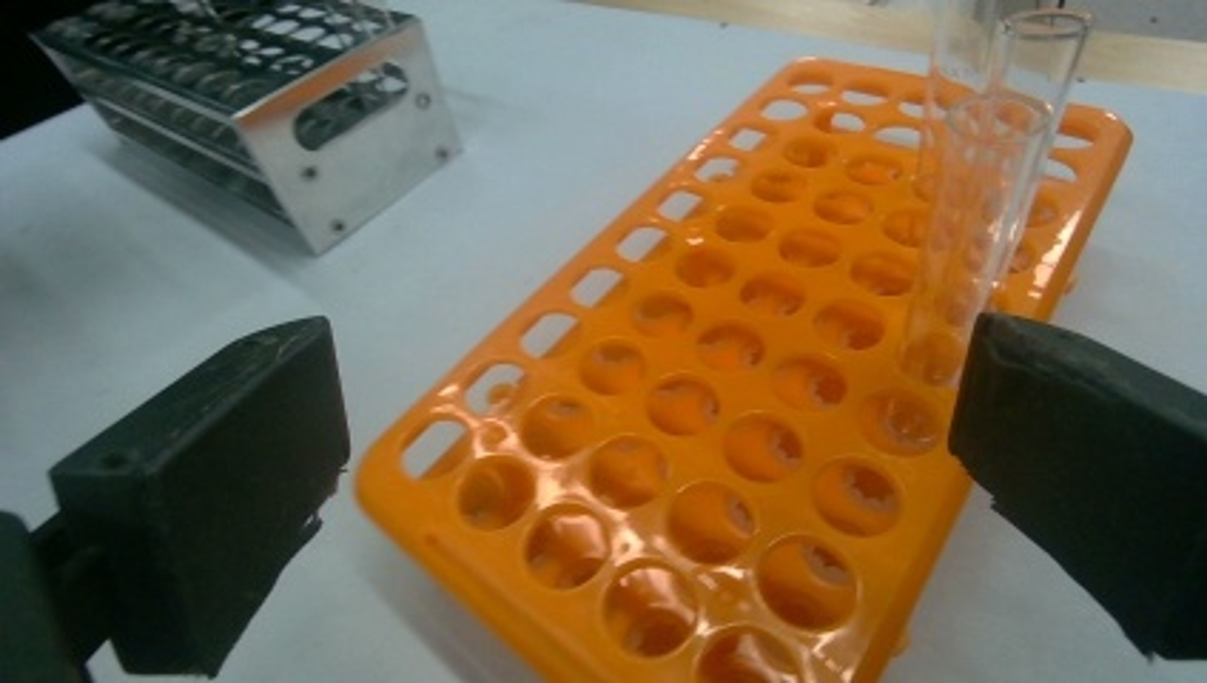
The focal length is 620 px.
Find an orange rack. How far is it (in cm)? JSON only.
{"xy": [667, 479], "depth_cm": 14.2}
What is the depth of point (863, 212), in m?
0.194
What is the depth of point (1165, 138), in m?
0.266
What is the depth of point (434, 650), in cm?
17.1
